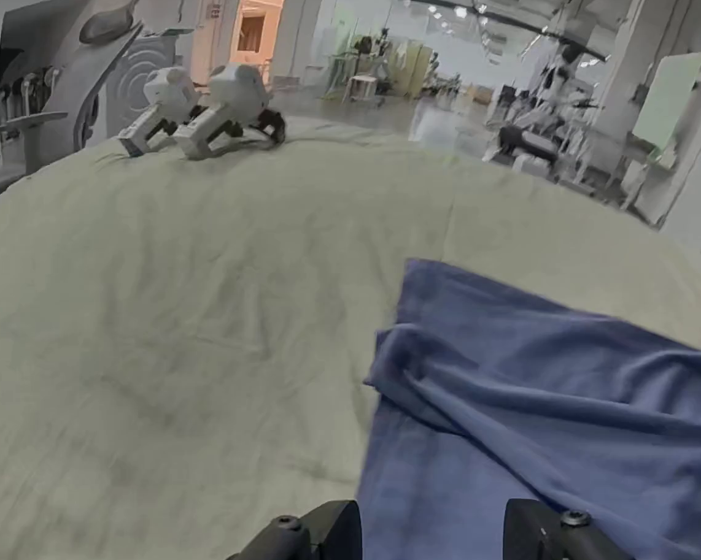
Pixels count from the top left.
**Question:** Estimate the camera's range to pixel 548,138. Reply in plain English.
**Answer:** The camera is separated from pixel 548,138 by 131.7 in.

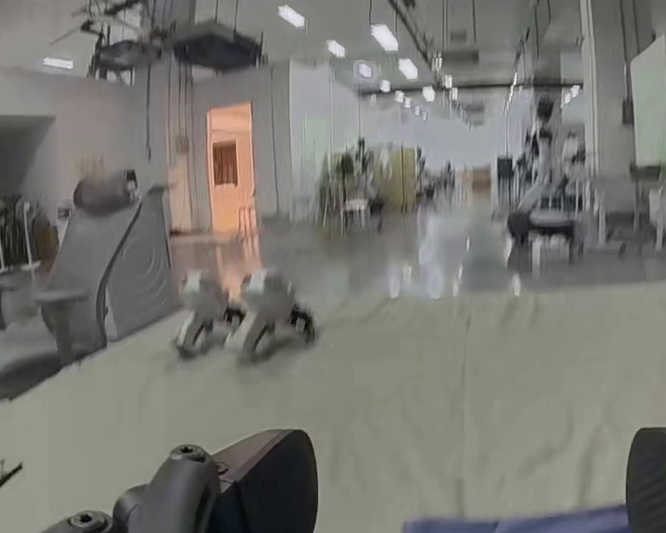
**Question:** Estimate the camera's range to pixel 251,248. Reply in plain English.
**Answer:** The camera is separated from pixel 251,248 by 225.3 in.

